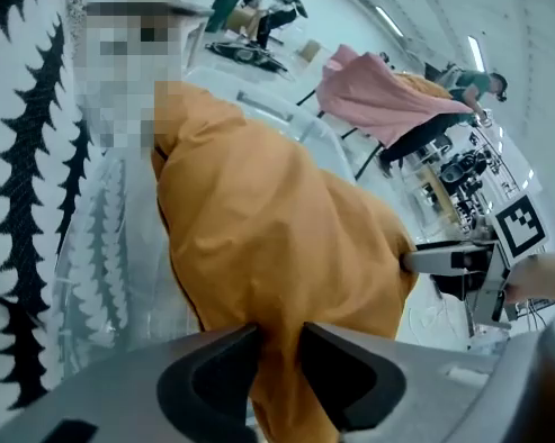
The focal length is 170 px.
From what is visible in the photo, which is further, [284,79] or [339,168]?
[284,79]

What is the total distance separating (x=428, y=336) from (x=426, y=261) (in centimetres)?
136.1

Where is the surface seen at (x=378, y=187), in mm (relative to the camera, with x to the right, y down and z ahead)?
(883, -316, 1365)

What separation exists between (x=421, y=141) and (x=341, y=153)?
1.648 meters

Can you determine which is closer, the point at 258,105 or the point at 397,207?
the point at 258,105

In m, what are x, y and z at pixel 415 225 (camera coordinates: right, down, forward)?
(1.514, 0.013, 1.566)

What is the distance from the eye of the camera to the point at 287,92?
54.80 inches

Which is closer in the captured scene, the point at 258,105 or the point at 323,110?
the point at 258,105

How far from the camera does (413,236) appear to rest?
4.510ft

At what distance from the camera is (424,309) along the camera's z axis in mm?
924

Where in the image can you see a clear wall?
(107, 252)

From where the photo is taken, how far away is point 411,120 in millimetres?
742

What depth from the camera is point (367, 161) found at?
3.628ft

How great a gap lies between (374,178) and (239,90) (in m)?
1.412

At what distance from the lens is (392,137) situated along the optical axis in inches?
34.32

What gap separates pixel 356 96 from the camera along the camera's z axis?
28.72 inches

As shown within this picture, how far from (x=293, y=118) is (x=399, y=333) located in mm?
1086

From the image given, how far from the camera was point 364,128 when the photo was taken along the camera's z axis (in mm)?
872
